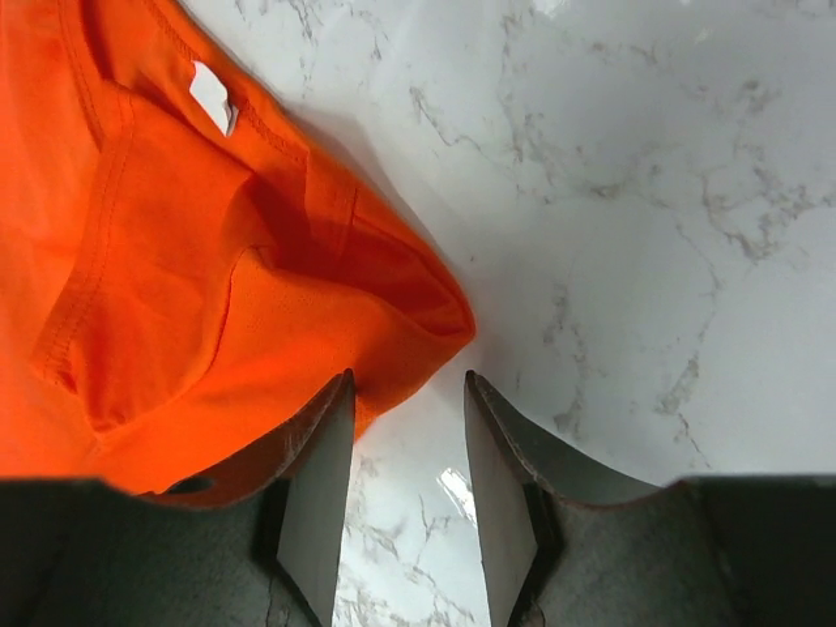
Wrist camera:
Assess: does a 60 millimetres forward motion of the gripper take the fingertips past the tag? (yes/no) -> No
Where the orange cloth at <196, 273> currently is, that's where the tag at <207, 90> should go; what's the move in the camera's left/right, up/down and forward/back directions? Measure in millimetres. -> Left 14 millimetres / down 63 millimetres / forward 26 millimetres
